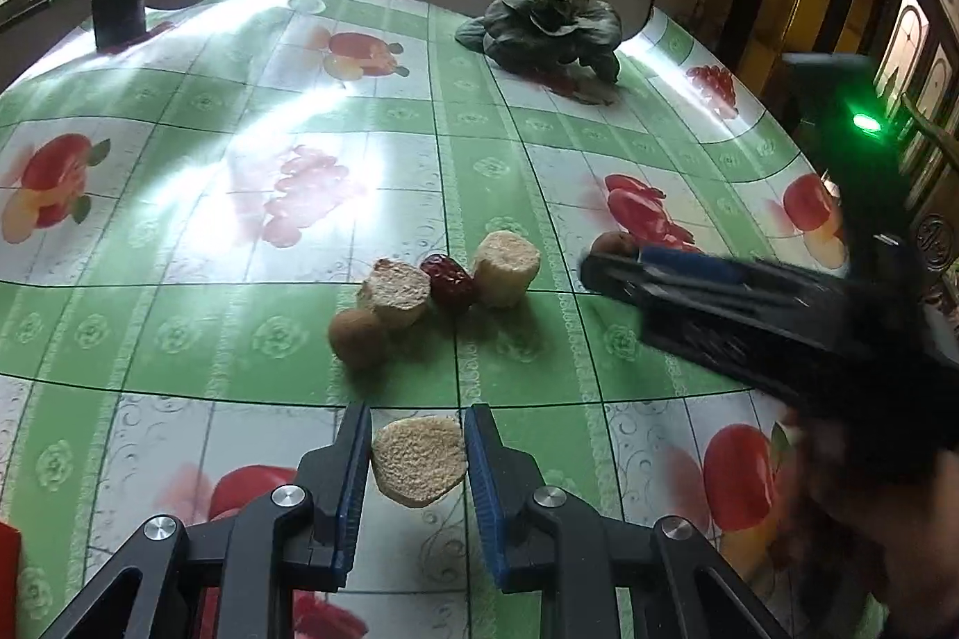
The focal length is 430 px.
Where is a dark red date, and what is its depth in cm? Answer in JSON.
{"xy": [451, 278], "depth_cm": 17.6}
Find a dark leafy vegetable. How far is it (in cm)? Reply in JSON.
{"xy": [550, 25], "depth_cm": 33.8}
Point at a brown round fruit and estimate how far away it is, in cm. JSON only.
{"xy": [356, 337], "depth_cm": 15.4}
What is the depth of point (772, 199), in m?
0.27
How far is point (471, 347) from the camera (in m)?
0.18
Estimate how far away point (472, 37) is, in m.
0.39
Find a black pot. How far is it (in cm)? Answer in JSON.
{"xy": [119, 12], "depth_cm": 25.6}
